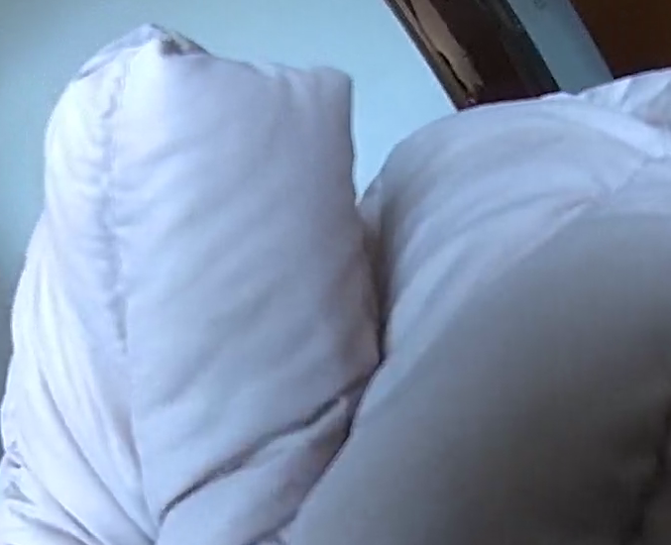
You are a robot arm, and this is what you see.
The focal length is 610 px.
[request] Depth of the spot at [242, 412] from the viewer, in mm? Just the number.
[reply] 77
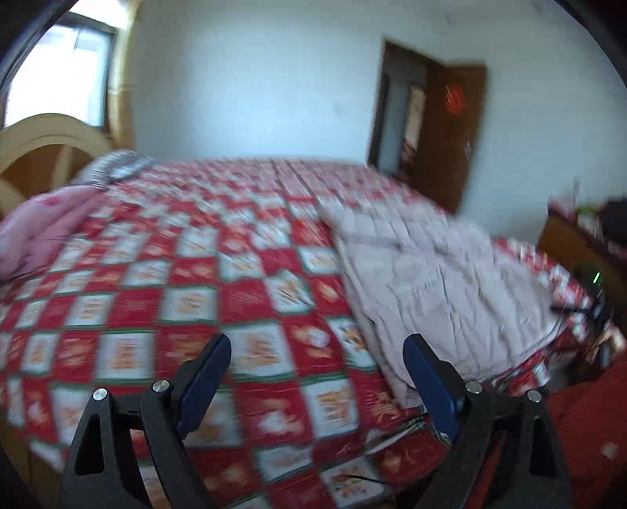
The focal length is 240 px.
[request] Depth of the brown door seen at [450, 129] from the viewer, in mm? Just the number.
[reply] 2005
